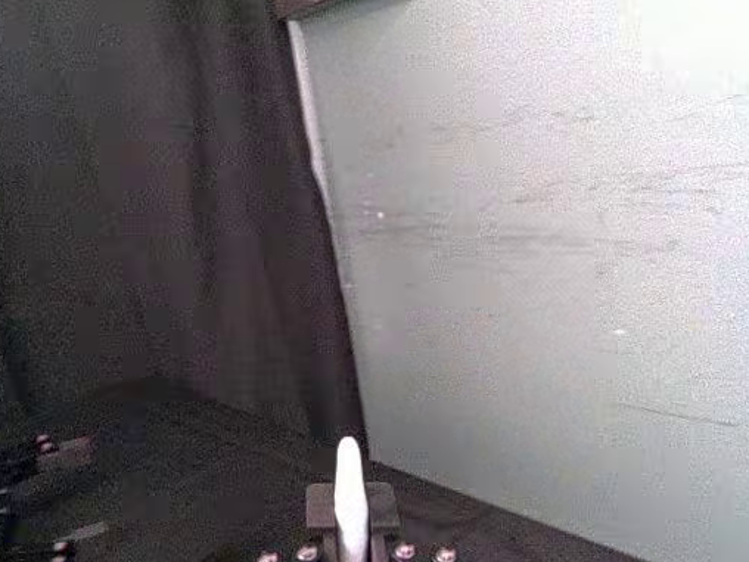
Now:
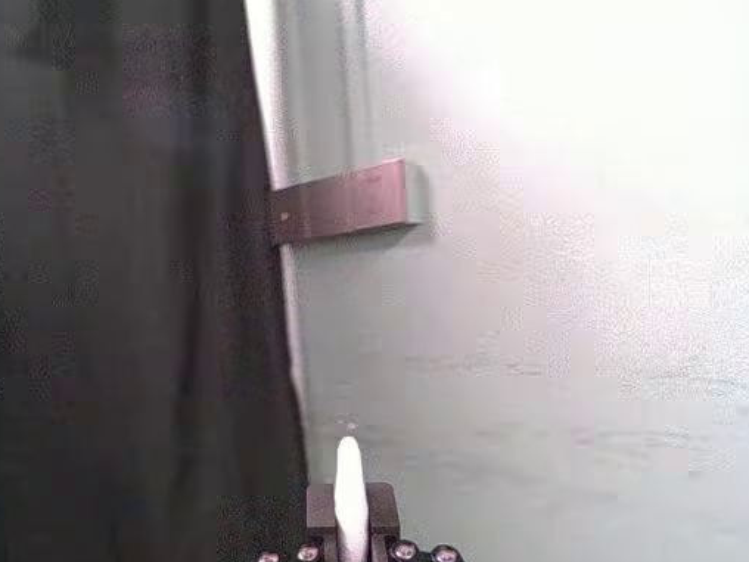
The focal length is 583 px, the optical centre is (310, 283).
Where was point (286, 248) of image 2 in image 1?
[294, 23]
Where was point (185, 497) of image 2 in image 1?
[213, 302]
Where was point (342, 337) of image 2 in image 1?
[364, 117]
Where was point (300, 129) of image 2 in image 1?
out of view
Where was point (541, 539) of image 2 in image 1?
[589, 303]
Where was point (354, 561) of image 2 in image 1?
moved
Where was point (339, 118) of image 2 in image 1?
out of view
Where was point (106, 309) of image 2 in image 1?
[101, 104]
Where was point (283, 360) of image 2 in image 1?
[303, 155]
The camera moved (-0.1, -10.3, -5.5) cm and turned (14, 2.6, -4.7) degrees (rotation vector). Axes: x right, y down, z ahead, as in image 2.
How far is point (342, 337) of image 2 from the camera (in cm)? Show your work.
Same point in image 1: (364, 117)
Lens distortion: small
With the camera's turn undone = (364, 117) rotated by (-14, -2.6, 4.7) degrees = (343, 268)
Parallax in y = 268 - 337 = -69 px
Pixels from centre = 268 - 283 = -15 px
Depth = (focal length * move down - pixels from centre * move ahead) / parallax = (583 * (-10.3) - (-15) * (-5.5)) / (-69) = (-6004.9 - 82.5) / (-69) = -6087.4 / (-69) = 88.2 cm
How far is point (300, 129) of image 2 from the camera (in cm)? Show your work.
Same point in image 1: out of view, so can't triangulate
Depth ≈ 88.7 cm
